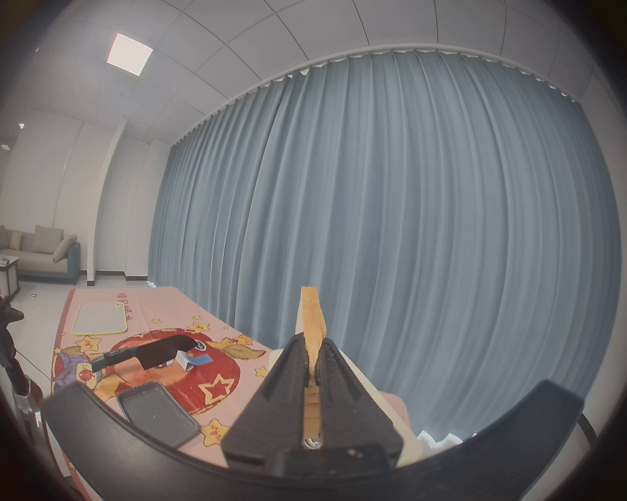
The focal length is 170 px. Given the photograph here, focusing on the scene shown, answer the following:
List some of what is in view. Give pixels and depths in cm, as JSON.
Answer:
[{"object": "bread", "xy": [312, 320], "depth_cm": 9.7}]

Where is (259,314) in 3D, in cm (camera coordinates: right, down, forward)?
(-37.9, 45.5, 111.8)

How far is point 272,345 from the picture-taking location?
3.633ft

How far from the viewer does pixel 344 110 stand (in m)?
0.946

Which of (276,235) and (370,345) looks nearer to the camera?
(370,345)

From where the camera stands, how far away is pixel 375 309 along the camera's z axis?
2.703ft

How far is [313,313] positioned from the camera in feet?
0.336

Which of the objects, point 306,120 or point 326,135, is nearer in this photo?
point 326,135

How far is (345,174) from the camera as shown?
95.0 cm

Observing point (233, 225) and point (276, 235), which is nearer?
point (276, 235)

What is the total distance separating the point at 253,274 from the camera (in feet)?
3.897

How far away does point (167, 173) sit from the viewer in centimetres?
251.0

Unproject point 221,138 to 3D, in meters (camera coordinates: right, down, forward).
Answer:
(-1.072, -1.319, 1.621)

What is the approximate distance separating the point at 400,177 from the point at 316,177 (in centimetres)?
49.8

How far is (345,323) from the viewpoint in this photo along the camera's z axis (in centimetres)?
85.6

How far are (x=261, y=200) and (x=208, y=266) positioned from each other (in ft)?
2.954

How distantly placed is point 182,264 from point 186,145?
2109 millimetres

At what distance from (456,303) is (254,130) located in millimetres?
1969
